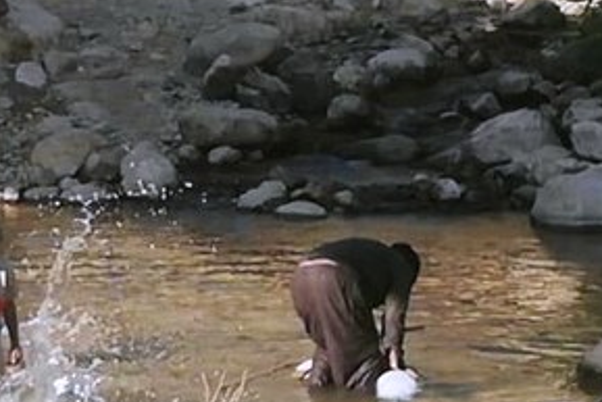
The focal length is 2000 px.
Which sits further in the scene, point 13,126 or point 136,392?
point 13,126

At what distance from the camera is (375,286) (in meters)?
9.78

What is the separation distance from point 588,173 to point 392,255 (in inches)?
276

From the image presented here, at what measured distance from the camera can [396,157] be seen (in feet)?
58.7

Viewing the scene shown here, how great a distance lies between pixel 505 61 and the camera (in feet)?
66.3

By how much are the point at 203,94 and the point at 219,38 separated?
2.75ft

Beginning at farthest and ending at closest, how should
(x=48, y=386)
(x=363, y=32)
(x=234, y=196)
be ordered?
1. (x=363, y=32)
2. (x=234, y=196)
3. (x=48, y=386)

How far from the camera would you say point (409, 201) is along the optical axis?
55.3ft

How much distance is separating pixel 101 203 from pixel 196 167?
1.18 meters

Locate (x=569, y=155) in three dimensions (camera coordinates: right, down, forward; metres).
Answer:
(2.34, -0.40, 17.58)

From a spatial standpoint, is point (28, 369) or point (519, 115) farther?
point (519, 115)

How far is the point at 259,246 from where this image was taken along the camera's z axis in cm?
1494

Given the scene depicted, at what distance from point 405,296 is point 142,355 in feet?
6.44

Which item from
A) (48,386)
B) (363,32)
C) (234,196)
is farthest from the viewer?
(363,32)

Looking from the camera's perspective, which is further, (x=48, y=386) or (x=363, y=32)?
(x=363, y=32)

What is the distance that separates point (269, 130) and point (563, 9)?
5.02m

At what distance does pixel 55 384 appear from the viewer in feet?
33.9

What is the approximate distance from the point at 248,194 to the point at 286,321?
4797 millimetres

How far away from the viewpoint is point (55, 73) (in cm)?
1908

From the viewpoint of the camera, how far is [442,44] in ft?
67.0

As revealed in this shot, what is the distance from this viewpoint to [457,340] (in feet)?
38.5

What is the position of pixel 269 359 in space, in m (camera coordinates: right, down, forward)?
(-0.17, 0.87, 11.00)

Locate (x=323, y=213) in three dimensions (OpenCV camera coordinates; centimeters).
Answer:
(19, 10, 1635)
